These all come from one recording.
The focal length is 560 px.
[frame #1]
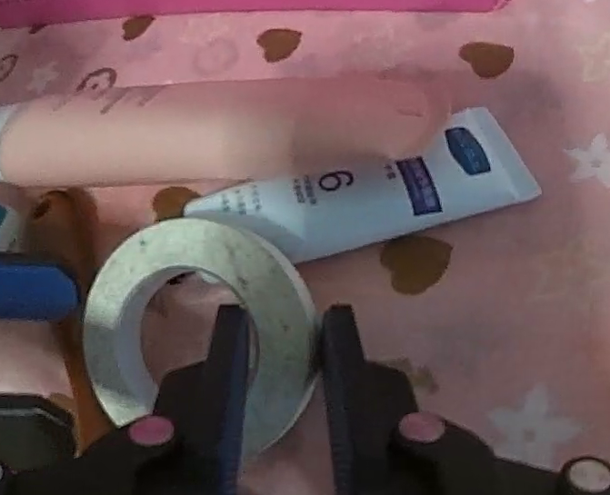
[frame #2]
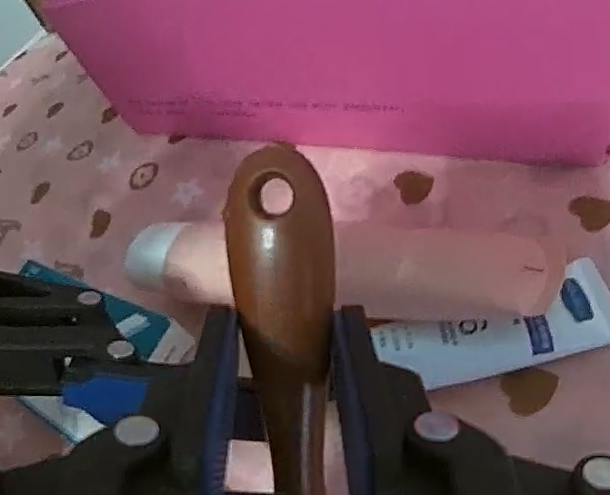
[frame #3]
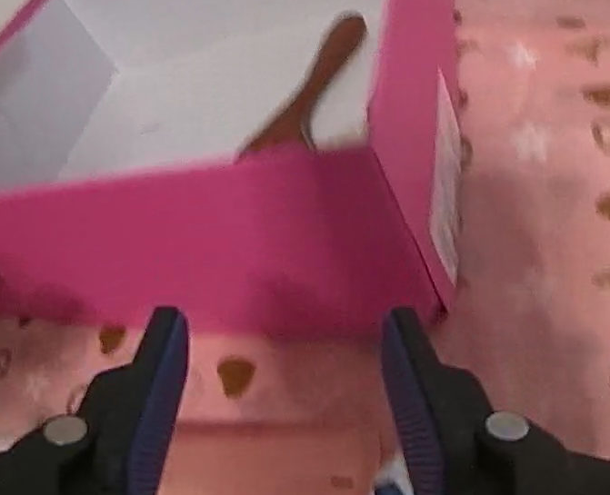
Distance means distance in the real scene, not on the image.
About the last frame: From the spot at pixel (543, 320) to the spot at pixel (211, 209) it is 12 cm.
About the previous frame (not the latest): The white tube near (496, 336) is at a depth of 17 cm.
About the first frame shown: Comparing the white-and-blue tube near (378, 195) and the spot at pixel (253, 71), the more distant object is the spot at pixel (253, 71).
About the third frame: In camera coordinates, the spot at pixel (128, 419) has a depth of 8 cm.
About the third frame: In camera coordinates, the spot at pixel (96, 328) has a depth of 28 cm.
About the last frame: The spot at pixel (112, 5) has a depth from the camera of 38 cm.
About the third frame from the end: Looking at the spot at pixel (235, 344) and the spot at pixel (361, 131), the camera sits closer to the spot at pixel (235, 344).
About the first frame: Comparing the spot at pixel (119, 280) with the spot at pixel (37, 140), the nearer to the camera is the spot at pixel (119, 280).
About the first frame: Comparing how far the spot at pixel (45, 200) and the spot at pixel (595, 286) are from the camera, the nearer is the spot at pixel (595, 286).
